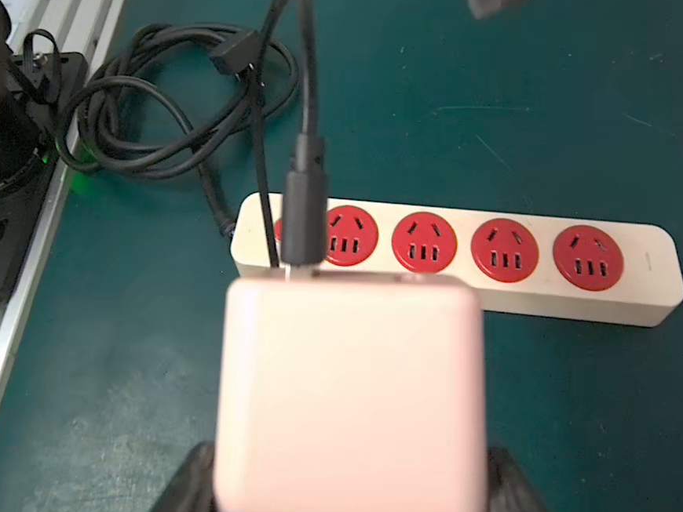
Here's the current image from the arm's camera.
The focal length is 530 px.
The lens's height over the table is 307 mm.
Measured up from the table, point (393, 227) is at 31 mm.
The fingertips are 200 mm off the table.
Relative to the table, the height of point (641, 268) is 36 mm.
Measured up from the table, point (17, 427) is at 0 mm.
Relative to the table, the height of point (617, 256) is 37 mm.
